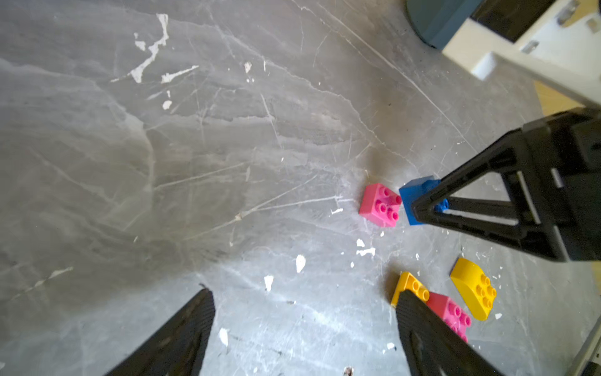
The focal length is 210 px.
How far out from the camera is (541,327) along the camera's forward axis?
0.318 m

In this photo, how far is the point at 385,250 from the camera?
0.217 m

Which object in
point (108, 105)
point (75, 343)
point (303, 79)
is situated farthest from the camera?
point (303, 79)

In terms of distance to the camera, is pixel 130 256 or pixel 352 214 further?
pixel 352 214

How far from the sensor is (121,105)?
0.143 metres

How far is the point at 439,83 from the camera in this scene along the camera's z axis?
31.8cm

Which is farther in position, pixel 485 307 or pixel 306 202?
pixel 485 307

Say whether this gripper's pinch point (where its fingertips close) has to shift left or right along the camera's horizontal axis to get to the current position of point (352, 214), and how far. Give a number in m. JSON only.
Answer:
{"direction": "right", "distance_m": 0.049}

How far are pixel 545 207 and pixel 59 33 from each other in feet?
0.993

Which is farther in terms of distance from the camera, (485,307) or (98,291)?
(485,307)

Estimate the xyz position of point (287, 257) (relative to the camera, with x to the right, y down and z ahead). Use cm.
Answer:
(-1.2, 5.8, 17.3)

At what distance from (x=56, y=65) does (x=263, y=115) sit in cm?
13.3

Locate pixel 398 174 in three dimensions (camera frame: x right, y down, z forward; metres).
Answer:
(0.112, -0.009, 0.245)

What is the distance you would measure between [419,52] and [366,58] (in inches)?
4.51

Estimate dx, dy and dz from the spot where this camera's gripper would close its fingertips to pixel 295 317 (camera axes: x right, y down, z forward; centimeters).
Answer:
(-0.5, 5.0, 7.2)

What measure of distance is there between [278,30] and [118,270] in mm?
227

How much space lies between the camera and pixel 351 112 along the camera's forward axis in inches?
9.13

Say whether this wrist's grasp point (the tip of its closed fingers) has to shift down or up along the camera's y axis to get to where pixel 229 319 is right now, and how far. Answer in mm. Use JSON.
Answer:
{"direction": "down", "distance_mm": 40}

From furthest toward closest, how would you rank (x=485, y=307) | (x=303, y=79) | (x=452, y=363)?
(x=485, y=307)
(x=303, y=79)
(x=452, y=363)

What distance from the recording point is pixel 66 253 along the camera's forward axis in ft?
0.393

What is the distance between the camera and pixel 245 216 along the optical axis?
0.541ft

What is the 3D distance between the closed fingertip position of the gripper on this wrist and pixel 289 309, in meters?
0.084

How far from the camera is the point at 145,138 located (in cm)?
14.6

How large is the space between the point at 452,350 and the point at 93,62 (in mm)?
235

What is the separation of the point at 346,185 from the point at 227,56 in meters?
0.155

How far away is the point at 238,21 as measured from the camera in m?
0.193

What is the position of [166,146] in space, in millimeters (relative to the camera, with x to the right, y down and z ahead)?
(-97, -24, 151)
